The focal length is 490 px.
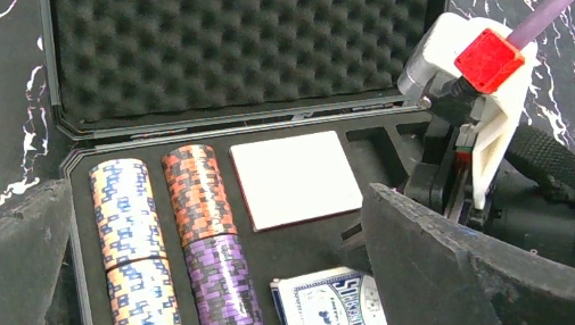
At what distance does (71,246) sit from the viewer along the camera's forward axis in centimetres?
29.8

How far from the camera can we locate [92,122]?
1.114ft

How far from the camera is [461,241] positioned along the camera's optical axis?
4.01 inches

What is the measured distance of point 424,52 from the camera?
208 millimetres

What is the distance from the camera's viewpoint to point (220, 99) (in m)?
0.39

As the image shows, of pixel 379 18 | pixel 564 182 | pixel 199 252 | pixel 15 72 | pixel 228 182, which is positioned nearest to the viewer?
pixel 564 182

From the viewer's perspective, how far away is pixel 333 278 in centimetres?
33.8

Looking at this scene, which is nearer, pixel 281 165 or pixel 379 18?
pixel 281 165

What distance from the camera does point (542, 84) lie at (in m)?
0.62

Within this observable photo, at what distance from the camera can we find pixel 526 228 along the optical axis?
24.3 cm

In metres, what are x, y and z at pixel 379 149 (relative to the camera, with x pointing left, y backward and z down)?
(-0.078, -0.439, -0.012)

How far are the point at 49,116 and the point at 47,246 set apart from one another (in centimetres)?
29.0

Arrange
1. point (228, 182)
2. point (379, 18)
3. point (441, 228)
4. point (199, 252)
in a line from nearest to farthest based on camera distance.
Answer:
point (441, 228) → point (199, 252) → point (228, 182) → point (379, 18)

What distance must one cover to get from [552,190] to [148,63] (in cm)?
26.6

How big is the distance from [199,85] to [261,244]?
132mm

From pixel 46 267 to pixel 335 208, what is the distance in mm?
266

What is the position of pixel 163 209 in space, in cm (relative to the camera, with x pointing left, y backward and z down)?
(8.4, -32.8, 3.2)

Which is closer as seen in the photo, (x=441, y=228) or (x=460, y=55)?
(x=441, y=228)

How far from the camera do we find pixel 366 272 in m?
0.34

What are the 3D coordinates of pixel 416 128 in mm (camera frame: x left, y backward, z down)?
(-113, -459, -31)

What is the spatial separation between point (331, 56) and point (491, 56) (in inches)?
9.86

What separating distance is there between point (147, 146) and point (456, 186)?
0.20 m

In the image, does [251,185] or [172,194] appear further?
[251,185]
